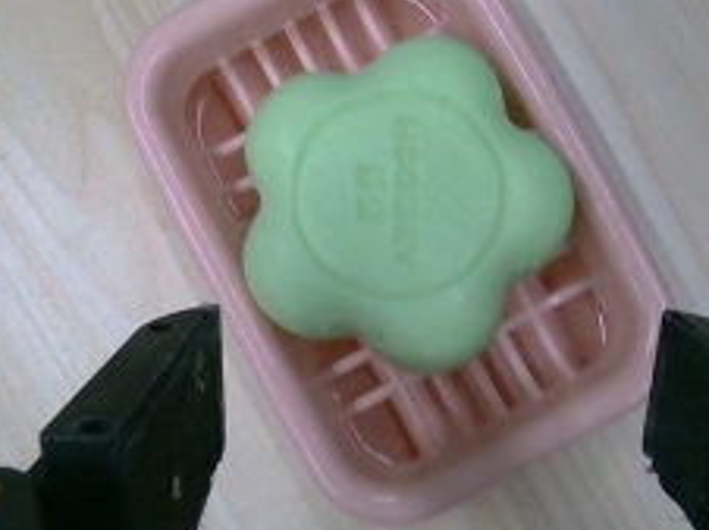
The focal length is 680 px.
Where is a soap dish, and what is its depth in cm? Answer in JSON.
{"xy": [409, 437], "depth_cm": 15.2}
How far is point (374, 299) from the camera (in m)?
0.125
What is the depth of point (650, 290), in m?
0.141
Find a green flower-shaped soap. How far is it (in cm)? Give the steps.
Position in the image: (418, 196)
Opposite edges: (409, 42), (409, 368)
Span in the image = 368 - 42 = 326 px
True span ≈ 6.2 cm
Depth = focal length × true span / span in the image = 680 × 6.2 / 326 = 12.9 cm
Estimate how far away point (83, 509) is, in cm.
6.6
